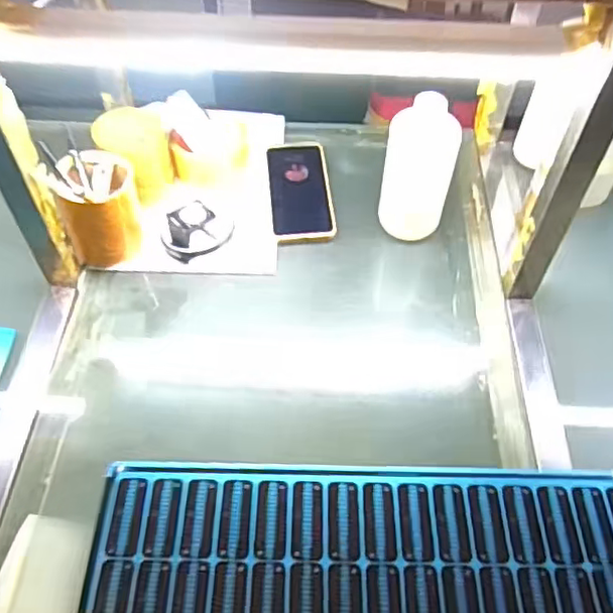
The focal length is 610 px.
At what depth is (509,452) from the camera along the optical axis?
56.1 cm

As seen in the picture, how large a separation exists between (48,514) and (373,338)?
352 millimetres

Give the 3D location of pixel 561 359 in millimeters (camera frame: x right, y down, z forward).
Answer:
(520, 108, 1238)

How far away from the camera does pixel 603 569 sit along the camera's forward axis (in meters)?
0.501

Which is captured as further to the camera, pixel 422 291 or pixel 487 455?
pixel 422 291

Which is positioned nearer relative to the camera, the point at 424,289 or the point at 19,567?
the point at 19,567

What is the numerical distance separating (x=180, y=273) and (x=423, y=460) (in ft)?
1.099

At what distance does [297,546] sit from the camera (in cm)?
33.3

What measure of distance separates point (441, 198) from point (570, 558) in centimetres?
38.9

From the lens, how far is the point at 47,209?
23.28 inches

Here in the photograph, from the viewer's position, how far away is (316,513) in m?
0.344

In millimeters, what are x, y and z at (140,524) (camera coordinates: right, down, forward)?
(-141, 186, 516)

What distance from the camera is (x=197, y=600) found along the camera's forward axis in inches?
19.01

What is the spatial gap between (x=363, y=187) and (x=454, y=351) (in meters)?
0.250

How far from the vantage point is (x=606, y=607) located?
0.484 metres

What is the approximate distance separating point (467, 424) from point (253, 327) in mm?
242

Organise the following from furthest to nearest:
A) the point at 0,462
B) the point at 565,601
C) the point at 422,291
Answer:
the point at 422,291, the point at 0,462, the point at 565,601

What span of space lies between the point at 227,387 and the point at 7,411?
21.0cm

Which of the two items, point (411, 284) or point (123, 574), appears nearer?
point (123, 574)

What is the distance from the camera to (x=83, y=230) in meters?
0.672

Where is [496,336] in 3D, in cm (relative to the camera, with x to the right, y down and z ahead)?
(20.1, 3.2, 64.2)

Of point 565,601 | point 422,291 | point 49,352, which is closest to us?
point 565,601

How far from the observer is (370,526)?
341 millimetres
